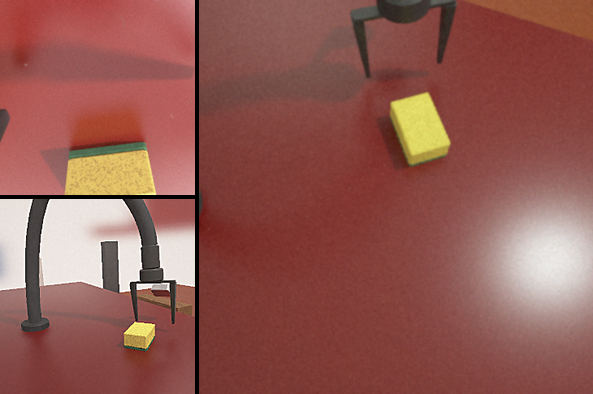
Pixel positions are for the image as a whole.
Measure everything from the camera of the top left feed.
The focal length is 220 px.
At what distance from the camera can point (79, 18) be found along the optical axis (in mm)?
94

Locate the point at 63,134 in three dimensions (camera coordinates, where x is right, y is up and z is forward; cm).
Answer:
(-2.3, -2.5, 14.9)

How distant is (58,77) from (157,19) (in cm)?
5.7

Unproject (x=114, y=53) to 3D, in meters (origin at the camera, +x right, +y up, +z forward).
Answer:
(0.008, 0.022, 0.106)

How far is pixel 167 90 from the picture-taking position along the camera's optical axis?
12.2 centimetres

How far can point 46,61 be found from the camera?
0.358 ft

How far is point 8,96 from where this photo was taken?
0.12 m

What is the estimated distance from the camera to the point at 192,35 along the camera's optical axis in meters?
0.10

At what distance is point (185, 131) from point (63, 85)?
90mm

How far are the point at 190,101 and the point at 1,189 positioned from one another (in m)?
0.18

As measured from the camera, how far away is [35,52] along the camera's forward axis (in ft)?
0.35

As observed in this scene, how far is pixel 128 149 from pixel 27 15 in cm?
10.6

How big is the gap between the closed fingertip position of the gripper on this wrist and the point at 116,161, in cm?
5.9

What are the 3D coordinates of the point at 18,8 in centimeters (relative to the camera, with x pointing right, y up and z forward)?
(-3.2, 3.7, 9.2)

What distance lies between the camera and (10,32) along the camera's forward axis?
0.10m

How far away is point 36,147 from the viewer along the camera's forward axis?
0.16m

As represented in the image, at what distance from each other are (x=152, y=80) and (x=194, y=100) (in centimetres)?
3.3

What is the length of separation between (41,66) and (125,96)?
49mm

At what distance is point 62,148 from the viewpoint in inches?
6.28
